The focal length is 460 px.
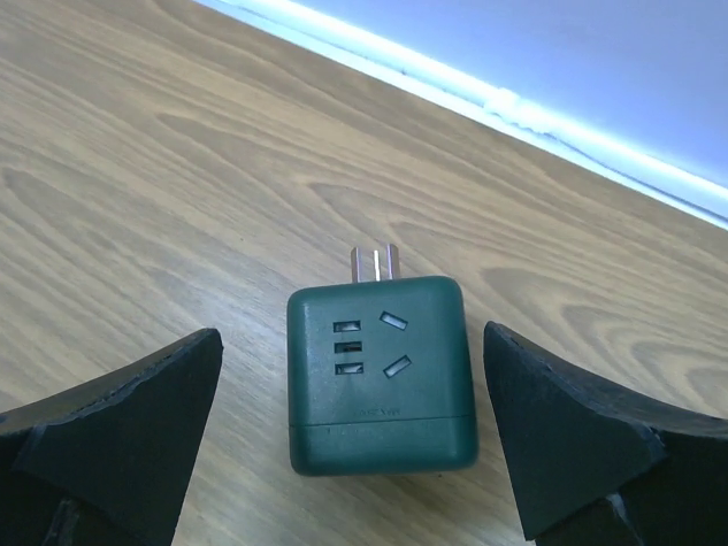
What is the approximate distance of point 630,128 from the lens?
19.1cm

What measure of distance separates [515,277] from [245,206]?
0.129m

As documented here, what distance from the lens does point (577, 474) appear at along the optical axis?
0.081 m

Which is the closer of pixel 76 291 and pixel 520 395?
pixel 520 395

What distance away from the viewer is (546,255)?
189 millimetres

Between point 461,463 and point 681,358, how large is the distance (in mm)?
107

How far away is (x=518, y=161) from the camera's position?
20.3cm

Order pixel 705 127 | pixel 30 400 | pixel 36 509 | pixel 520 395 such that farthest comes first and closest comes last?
pixel 30 400 → pixel 705 127 → pixel 520 395 → pixel 36 509

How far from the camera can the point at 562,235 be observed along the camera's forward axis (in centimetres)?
19.1

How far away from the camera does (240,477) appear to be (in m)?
0.185

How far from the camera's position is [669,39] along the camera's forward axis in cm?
15.1

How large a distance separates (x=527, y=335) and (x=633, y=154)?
3.65 inches

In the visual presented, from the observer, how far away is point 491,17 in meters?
0.185

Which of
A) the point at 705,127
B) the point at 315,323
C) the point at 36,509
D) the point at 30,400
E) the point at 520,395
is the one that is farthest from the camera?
the point at 30,400

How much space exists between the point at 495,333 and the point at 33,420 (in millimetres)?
113

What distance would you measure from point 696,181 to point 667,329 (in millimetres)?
65

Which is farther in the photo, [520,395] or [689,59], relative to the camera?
[689,59]

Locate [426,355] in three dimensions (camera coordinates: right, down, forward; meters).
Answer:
(0.018, 0.024, 0.129)

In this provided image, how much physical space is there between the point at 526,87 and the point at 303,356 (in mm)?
159

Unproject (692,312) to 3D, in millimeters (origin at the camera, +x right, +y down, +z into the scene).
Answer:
(128, 15, 174)

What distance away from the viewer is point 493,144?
207 millimetres

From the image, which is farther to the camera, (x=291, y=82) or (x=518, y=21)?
(x=291, y=82)

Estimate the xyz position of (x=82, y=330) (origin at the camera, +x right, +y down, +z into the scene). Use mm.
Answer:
(-134, 27, 215)
